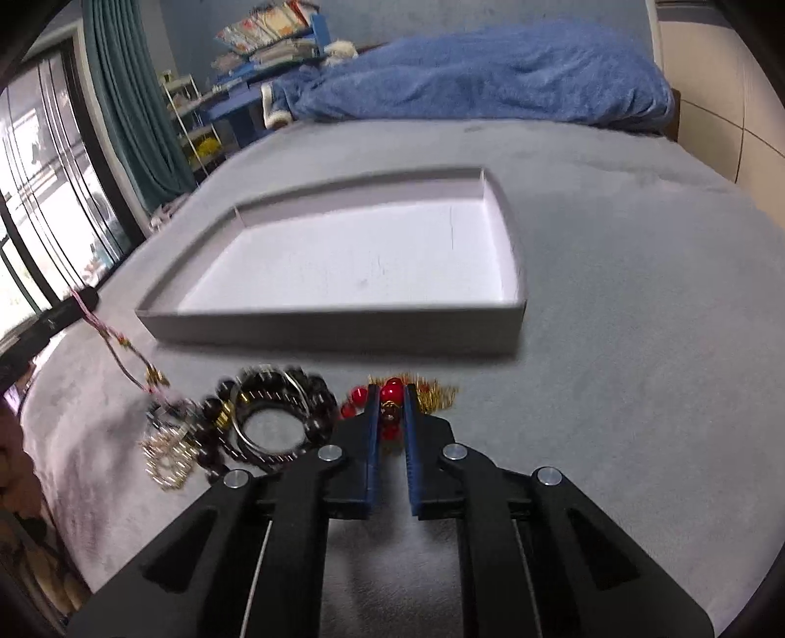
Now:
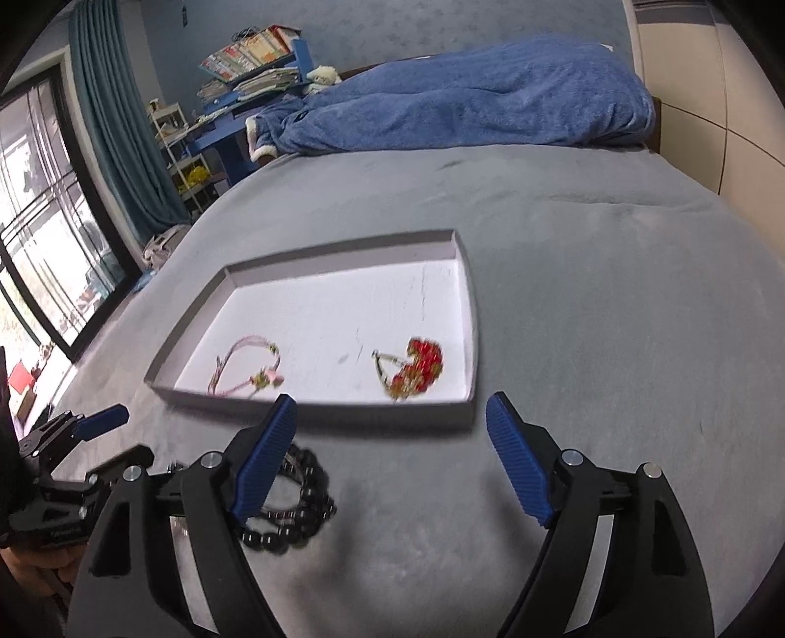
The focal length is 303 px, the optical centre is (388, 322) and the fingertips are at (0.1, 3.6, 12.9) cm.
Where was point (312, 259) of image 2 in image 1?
[329, 195]
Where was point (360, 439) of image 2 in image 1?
[382, 365]
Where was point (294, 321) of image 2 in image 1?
[308, 251]
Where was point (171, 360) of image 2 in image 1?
[170, 291]
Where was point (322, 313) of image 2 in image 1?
[339, 243]
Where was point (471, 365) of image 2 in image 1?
[512, 280]
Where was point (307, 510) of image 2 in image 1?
[311, 446]
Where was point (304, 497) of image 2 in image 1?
[309, 432]
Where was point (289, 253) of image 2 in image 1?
[305, 190]
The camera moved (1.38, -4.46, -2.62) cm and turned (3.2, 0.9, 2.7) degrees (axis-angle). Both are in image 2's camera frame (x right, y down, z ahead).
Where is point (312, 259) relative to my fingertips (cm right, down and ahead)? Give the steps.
In image 1: (329, 195)
Lens distortion: too large to triangulate
Depth ≈ 32.5 cm
Right of the camera ≈ -8.5 cm
Down from the camera ≈ -7.0 cm
From the fingertips = (right, down, depth) − fingertips = (-8.5, -7.0, 32.5) − (0.1, 3.6, 12.9) = (-8.6, -10.6, 19.6) cm
Is that point where the fingertips would close? no
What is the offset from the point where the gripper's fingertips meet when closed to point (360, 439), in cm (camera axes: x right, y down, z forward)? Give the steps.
In image 1: (382, 365)
Lens distortion: too large to triangulate
Depth ≈ 18.6 cm
Right of the camera ≈ -1.8 cm
Down from the camera ≈ 7.7 cm
From the fingertips = (right, down, depth) − fingertips = (-1.8, 7.7, 18.6) − (0.1, 3.6, 12.9) = (-1.9, 4.1, 5.7) cm
Is that point where the fingertips would close? no
